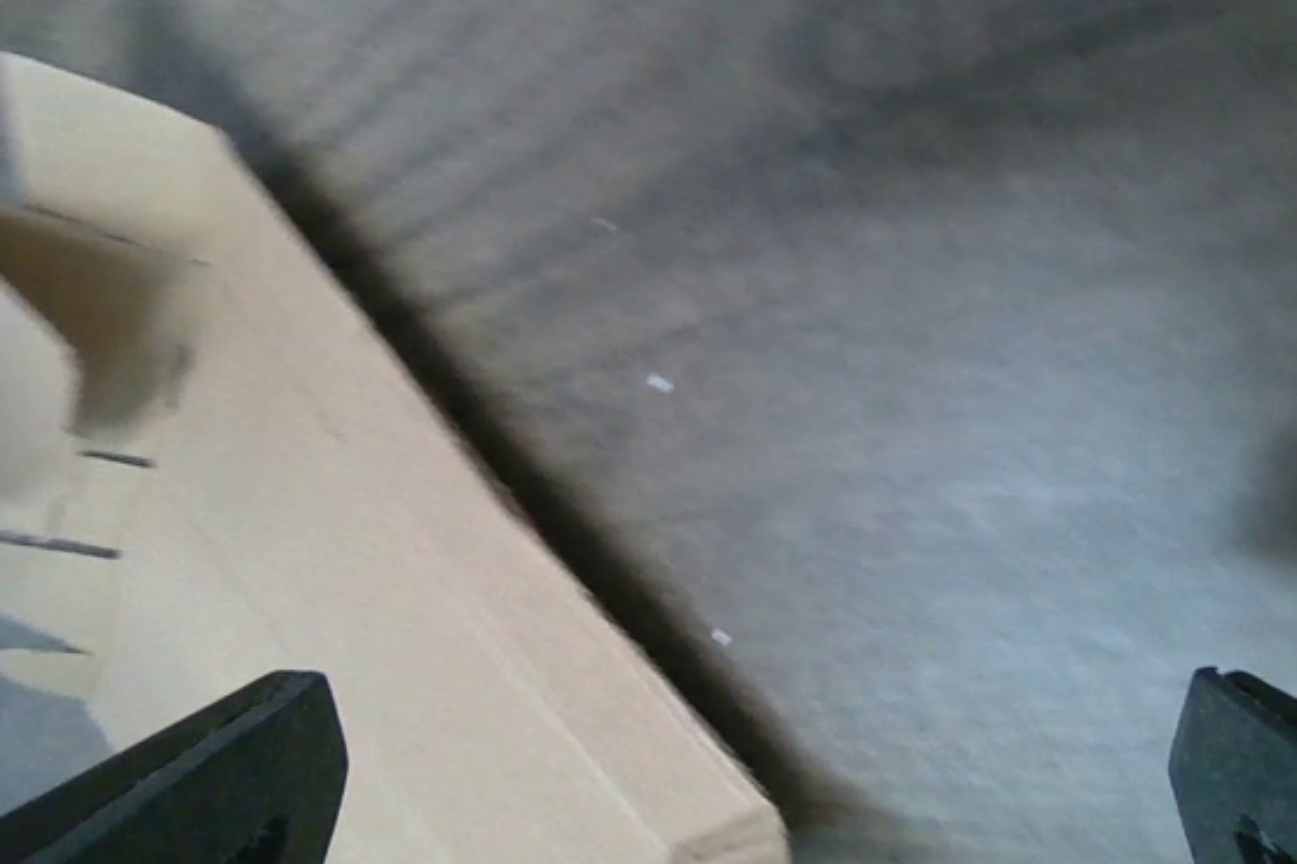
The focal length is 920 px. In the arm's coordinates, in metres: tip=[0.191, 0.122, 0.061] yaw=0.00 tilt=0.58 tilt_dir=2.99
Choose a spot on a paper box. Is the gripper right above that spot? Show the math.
Paper box: pixel (263, 502)
Where the gripper would land: (946, 528)
Offset right in the picture: about -0.190 m
Offset up in the picture: about -0.047 m (measured parallel to the ground, though from here the point appears above the landing spot)
Picture right, in the arm's axes = (cos(yaw), sin(yaw)) = (cos(0.00), sin(0.00)) = (1.000, 0.000)
Picture up, in the arm's axes = (-sin(yaw), cos(yaw)) = (0.000, 1.000)
Move = offset right * picture right + offset up * picture up = -0.190 * (1.000, 0.000) + (-0.047) * (0.000, 1.000) = (-0.190, -0.047) m
New position = tip + move = (0.191, 0.122) + (-0.190, -0.047) = (0.001, 0.075) m
Length of the move = sqrt((-0.190)^2 + (-0.047)^2) = 0.196 m
Lined up (within 0.02 m)? 0.196 >= 0.02, so no
